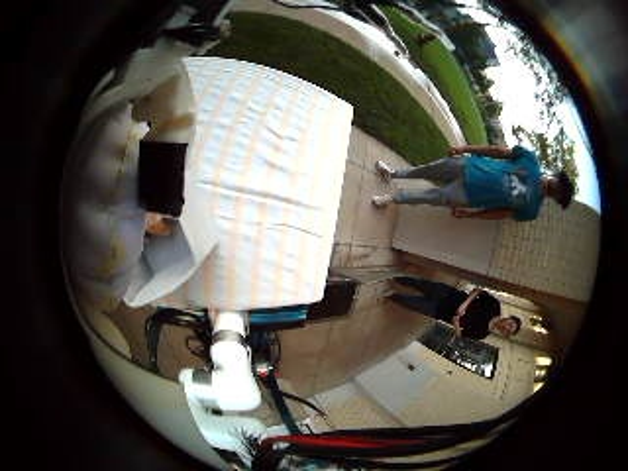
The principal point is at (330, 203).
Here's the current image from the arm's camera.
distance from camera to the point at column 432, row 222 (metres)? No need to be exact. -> Along the camera's viewing axis, the point at column 432, row 222 is 1.41 metres out.
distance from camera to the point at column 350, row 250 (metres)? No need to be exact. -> Along the camera's viewing axis, the point at column 350, row 250 is 1.50 metres out.
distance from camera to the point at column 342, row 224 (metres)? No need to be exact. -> Along the camera's viewing axis, the point at column 342, row 224 is 1.42 metres out.
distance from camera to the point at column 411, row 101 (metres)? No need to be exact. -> Along the camera's viewing axis, the point at column 411, row 101 is 1.81 metres out.
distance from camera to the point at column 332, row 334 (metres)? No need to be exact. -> Along the camera's viewing axis, the point at column 332, row 334 is 1.50 metres out.
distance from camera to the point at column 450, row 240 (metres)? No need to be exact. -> Along the camera's viewing axis, the point at column 450, row 240 is 1.20 metres out.
